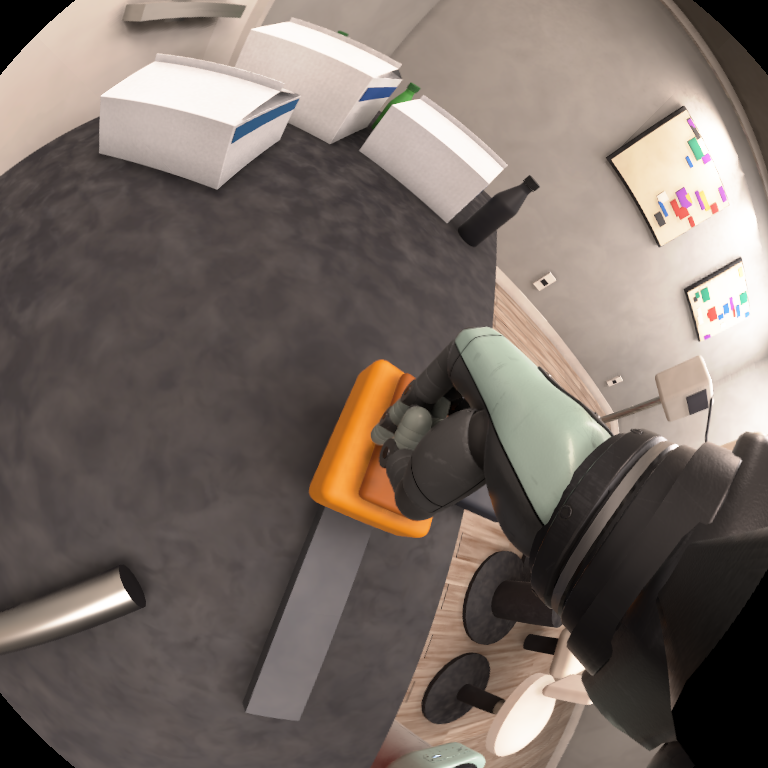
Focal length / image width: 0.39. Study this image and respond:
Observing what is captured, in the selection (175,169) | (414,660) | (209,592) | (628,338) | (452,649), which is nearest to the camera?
(209,592)

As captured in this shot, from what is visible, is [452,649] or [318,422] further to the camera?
[452,649]

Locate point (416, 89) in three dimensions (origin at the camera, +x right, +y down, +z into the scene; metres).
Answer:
(0.083, -0.754, 0.490)

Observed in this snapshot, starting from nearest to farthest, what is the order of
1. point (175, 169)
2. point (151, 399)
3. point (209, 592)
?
point (209, 592) → point (151, 399) → point (175, 169)

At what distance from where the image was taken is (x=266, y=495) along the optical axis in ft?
0.74

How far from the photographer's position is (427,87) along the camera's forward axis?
1.33 metres

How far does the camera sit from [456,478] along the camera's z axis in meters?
0.10

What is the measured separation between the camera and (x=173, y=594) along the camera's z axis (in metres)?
0.15

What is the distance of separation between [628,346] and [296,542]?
11.654ft

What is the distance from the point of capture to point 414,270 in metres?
0.44

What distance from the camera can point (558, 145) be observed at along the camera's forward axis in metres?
1.36

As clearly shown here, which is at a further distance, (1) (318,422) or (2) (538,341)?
(2) (538,341)

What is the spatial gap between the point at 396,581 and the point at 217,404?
0.24m

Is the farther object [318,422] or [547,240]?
[547,240]

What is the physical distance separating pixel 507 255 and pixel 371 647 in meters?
2.72

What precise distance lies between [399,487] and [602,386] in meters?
3.98

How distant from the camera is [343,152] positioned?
1.569 feet

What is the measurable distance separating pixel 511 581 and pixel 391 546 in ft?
5.13

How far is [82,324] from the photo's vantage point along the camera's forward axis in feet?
0.55

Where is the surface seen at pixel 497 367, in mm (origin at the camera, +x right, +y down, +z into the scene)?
(41, -6, 102)

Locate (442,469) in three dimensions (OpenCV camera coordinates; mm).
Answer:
(20, 30, 99)

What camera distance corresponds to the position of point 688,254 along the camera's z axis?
1.41 metres

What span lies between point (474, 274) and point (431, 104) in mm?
431
